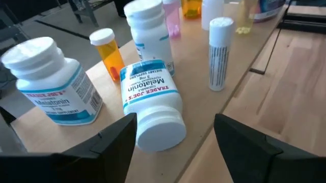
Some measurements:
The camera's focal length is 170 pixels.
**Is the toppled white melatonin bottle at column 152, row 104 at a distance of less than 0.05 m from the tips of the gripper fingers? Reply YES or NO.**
YES.

